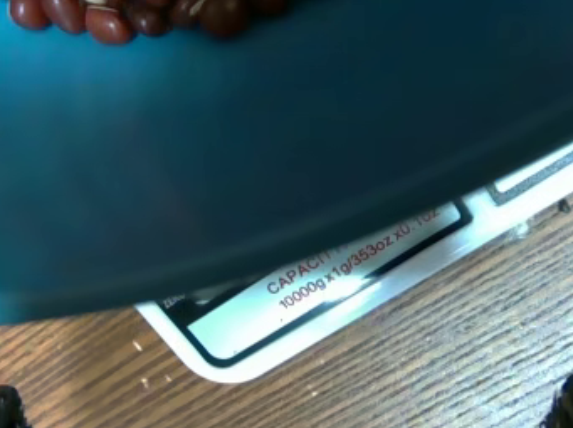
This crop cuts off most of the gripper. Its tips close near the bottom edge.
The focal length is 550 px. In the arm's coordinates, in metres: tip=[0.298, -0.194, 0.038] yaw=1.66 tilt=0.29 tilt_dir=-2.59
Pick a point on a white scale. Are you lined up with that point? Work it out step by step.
White scale: at (236, 326)
Going straight down, the gripper lands at: (309, 346)
Gap right in the image ≈ -0.017 m
Gap up in the image ≈ 0.005 m
Image right, in the arm's axes = (cos(yaw), sin(yaw)) = (cos(1.66), sin(1.66)) = (-0.089, 0.996)
Image up, in the arm's axes = (-sin(yaw), cos(yaw)) = (-0.996, -0.089)
Move = gap right * image right + gap up * image up = -0.017 * (-0.089, 0.996) + 0.005 * (-0.996, -0.089) = (-0.003, -0.017) m
Goal = tip + move = (0.298, -0.194) + (-0.003, -0.017) = (0.295, -0.211) m
Length of the move = sqrt((-0.003)^2 + (-0.017)^2) = 0.017 m
Lined up (within 0.02 m)? 0.017 < 0.02, so yes
